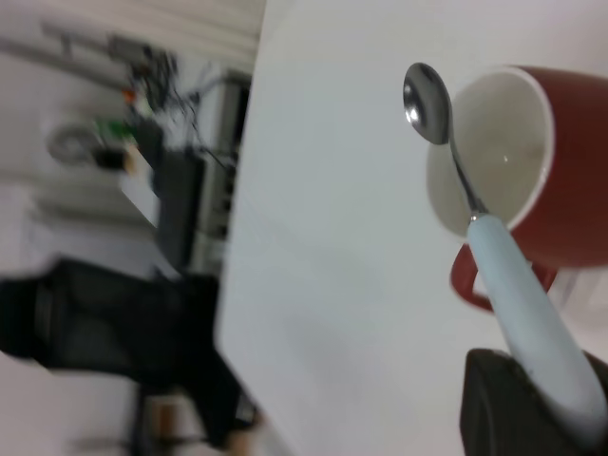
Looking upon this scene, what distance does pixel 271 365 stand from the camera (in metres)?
0.659

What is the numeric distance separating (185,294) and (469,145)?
1656mm

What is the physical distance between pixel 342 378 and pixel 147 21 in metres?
0.510

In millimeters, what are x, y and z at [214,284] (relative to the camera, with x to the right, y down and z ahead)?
(-275, 166, 1876)

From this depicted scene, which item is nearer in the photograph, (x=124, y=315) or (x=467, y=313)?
(x=467, y=313)

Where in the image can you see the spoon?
(475, 218)

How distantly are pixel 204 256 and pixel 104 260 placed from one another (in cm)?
165.0

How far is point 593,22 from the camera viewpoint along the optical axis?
1.013ft

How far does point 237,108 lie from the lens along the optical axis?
3.915 feet

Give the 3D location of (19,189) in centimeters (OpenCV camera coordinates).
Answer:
(-126.0, -19.9, 263.1)

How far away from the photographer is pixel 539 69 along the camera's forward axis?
0.237 meters

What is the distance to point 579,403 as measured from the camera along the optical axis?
0.319 feet

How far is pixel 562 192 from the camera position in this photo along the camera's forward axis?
0.725 ft

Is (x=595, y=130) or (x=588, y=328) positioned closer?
(x=595, y=130)

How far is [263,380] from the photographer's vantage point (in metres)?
0.676

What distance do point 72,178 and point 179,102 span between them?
1.417 meters

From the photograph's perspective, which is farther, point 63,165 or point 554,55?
point 63,165

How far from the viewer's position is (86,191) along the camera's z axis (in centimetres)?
273.7
